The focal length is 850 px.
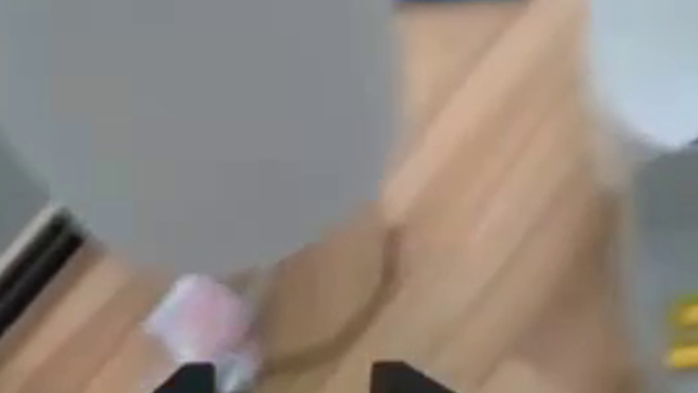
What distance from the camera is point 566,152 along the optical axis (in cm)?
54.3

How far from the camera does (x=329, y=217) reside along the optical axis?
0.328 meters

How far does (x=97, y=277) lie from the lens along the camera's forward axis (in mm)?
520

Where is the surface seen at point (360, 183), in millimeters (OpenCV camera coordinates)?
(3, -5, 330)

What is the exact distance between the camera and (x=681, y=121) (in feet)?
1.785

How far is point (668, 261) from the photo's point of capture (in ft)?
1.647

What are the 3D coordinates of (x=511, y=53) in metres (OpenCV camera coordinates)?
(0.103, -0.092, 0.580)

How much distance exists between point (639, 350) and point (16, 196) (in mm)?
1300

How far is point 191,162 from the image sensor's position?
267 millimetres

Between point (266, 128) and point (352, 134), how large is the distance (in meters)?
0.045

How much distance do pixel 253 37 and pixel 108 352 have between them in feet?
1.057

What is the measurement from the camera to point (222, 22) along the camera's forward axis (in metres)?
0.223

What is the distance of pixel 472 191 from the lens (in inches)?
21.03

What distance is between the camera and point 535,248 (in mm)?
515

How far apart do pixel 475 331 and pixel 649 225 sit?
0.380ft

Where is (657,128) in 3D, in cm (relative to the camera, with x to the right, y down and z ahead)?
(18.1, -3.9, 54.2)

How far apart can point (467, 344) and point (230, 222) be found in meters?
0.230

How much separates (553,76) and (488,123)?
53 millimetres
